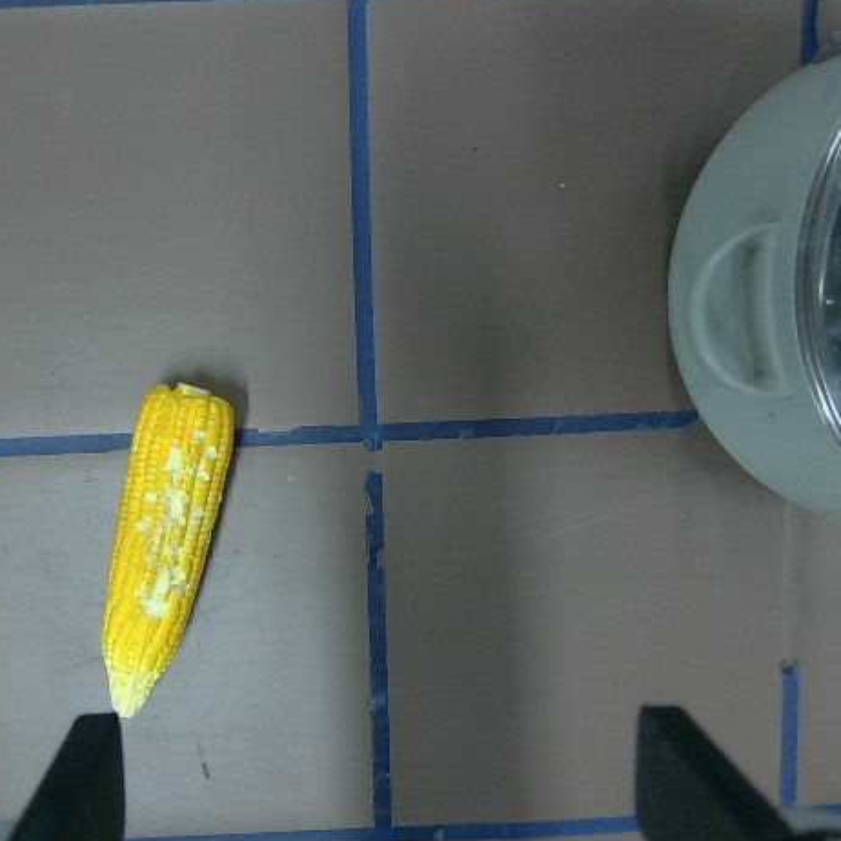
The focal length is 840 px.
If the wrist camera were remounted upside down, on which side of the gripper would the corn show up in its photos, right or left?
Answer: right
If the corn is the target, which direction of camera turn would worsen the aim, right or left?
Answer: right
